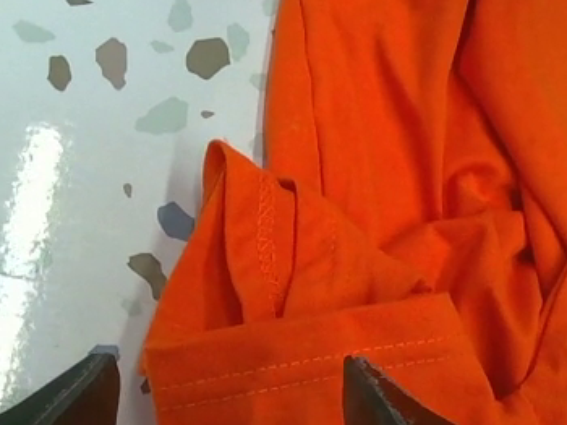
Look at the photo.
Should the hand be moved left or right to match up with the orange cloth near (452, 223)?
My answer: right.
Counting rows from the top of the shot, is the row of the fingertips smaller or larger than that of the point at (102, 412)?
The row number is smaller for the fingertips.
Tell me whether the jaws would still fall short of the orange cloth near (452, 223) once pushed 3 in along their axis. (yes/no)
Yes
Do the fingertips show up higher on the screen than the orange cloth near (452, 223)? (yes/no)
No.
